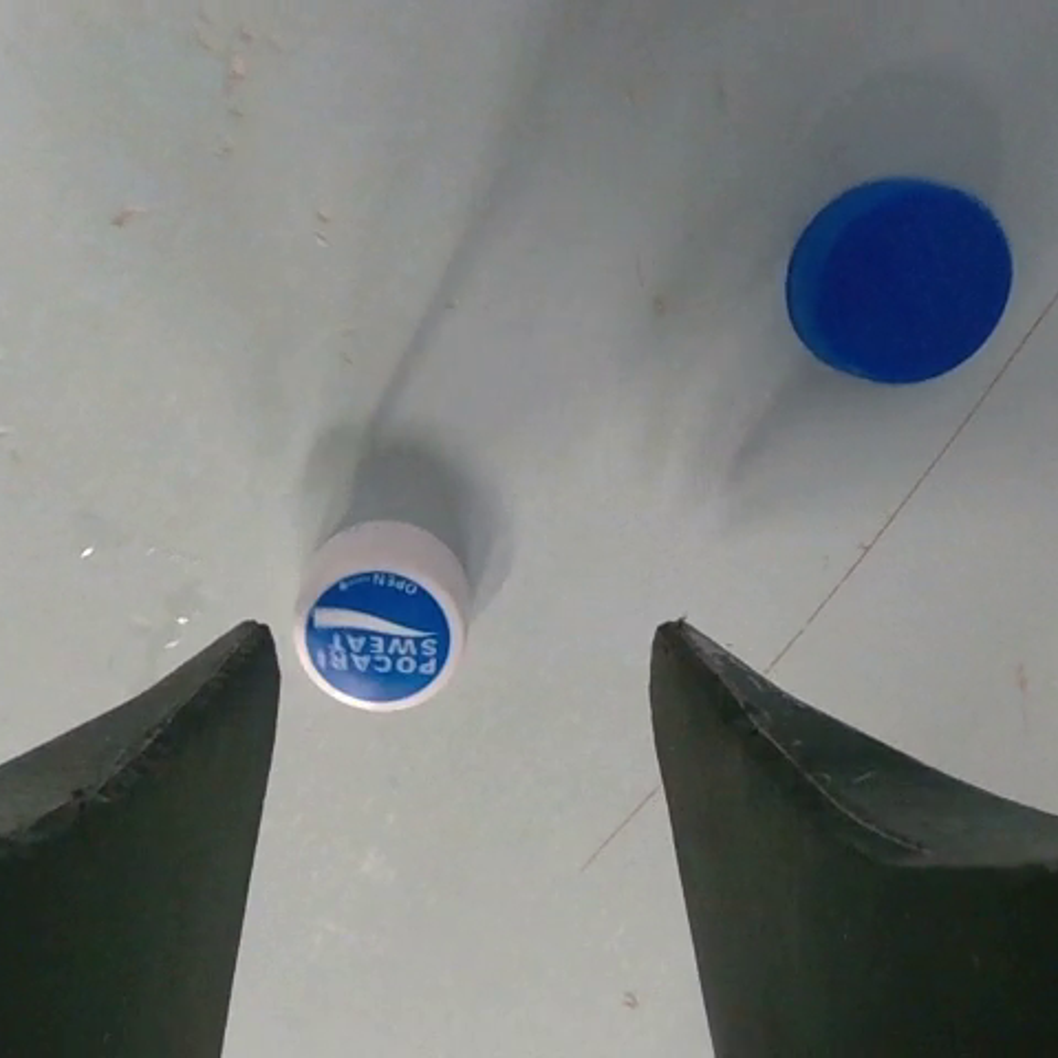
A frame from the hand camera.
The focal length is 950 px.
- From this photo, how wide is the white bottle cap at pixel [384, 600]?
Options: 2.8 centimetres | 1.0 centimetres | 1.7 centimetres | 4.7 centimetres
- 2.8 centimetres
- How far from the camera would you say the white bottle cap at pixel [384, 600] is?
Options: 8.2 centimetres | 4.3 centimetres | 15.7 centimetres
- 15.7 centimetres
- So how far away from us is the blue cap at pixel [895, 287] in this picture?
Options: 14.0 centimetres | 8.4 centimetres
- 14.0 centimetres
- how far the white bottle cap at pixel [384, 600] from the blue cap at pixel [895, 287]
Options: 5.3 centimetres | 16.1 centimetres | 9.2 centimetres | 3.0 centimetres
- 9.2 centimetres
